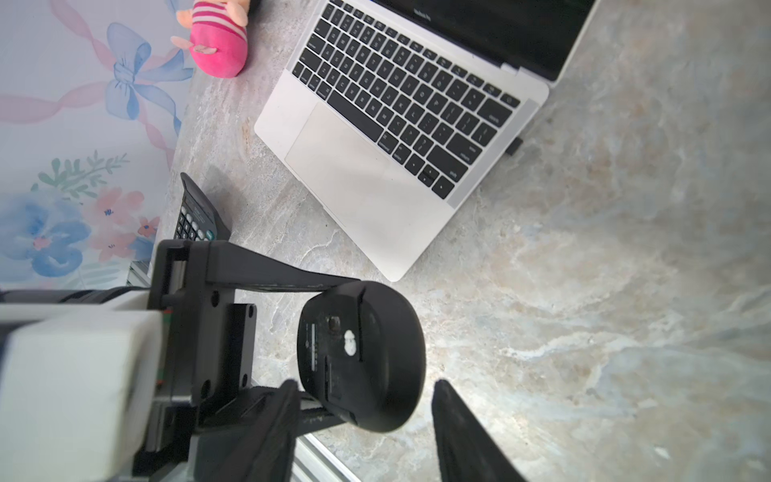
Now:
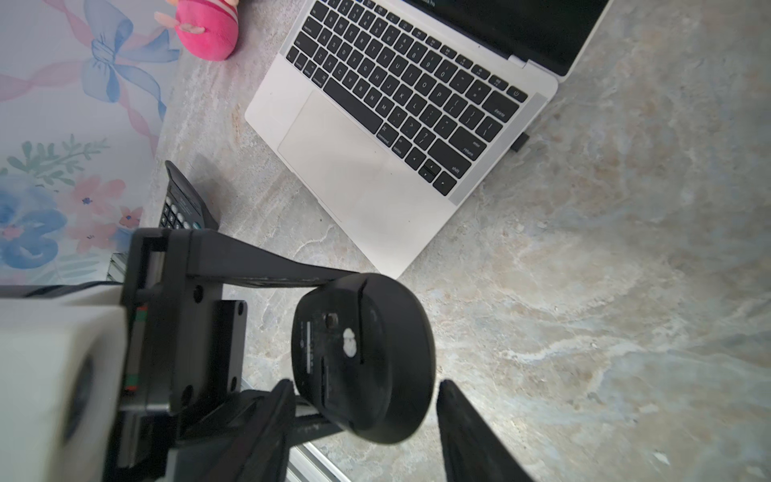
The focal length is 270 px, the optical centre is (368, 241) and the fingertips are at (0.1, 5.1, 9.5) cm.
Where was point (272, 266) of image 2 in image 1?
[281, 273]
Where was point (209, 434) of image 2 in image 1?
[225, 423]
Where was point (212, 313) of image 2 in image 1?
[226, 316]
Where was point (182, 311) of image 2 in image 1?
[201, 314]
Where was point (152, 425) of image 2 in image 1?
[174, 415]
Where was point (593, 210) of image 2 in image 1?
[587, 209]
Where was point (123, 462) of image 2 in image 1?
[150, 447]
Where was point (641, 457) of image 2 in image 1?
[641, 452]
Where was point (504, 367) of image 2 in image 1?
[505, 365]
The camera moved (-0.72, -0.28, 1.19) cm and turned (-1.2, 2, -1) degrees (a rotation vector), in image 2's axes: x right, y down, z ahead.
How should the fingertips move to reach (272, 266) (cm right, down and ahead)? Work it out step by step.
In image 1: (281, 273)
Lens distortion: small
Without the rotation = (281, 273) rotated by (1.2, -2, 1) degrees = (270, 266)
Disparity in x = 270 − 272 = -2 px, too small to triangulate
Estimated depth ≈ 12.7 cm
Right of the camera = (x − centre x) × depth / focal length = (272 − 368) × 12.7 / 270 = -4.5 cm
Down from the camera = (y − centre y) × depth / focal length = (266 − 241) × 12.7 / 270 = 1.2 cm
From the fingertips = (right, down, depth) − fingertips = (-4.5, 1.2, 12.7) − (0.1, 5.1, 9.5) = (-4.6, -3.9, 3.2) cm
Is that point where the fingertips would close? no
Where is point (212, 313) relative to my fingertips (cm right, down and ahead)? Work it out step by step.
In image 1: (226, 316)
Lens distortion: small
Without the rotation = (226, 316) rotated by (1.2, -2, 1) degrees = (213, 309)
Disparity in y = 309 − 313 = -4 px, too small to triangulate
Estimated depth ≈ 14.1 cm
Right of the camera ≈ -8.1 cm
Down from the camera ≈ 3.5 cm
From the fingertips = (right, down, depth) − fingertips = (-8.1, 3.5, 14.1) − (0.1, 5.1, 9.5) = (-8.2, -1.6, 4.6) cm
Is that point where the fingertips would close? no
